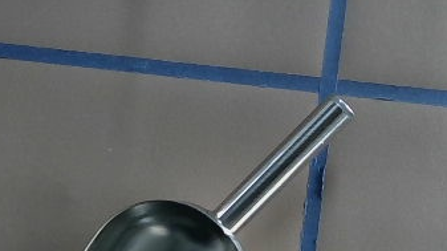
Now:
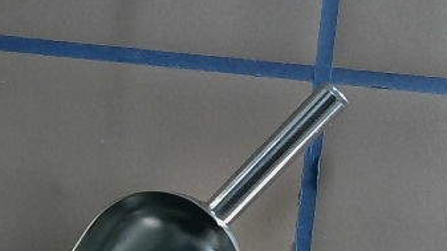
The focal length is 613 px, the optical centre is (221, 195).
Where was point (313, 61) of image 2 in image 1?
[319, 73]
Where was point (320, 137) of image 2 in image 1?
[326, 148]
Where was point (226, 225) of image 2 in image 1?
[232, 233]
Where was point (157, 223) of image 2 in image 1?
[164, 232]
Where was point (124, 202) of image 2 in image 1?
[131, 210]
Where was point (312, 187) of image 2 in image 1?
[317, 197]
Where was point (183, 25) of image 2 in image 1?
[191, 36]
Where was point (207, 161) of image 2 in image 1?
[213, 170]
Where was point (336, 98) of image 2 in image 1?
[342, 110]
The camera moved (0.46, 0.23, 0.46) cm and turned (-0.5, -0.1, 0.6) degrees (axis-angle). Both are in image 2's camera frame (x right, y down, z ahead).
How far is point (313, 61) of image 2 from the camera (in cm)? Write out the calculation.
In image 1: (319, 73)
Lens distortion: small
Without the rotation = (319, 73) rotated by (0.5, 0.1, -0.6) degrees = (319, 66)
Disparity in x = 319 - 313 = 6 px, too small to triangulate
Depth ≈ 38.7 cm
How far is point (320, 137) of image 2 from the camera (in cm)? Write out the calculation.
In image 1: (326, 148)
Lens distortion: small
Without the rotation = (326, 148) rotated by (0.5, 0.1, -0.6) degrees = (327, 141)
Disparity in x = 327 - 320 = 7 px, too small to triangulate
Depth ≈ 38.3 cm
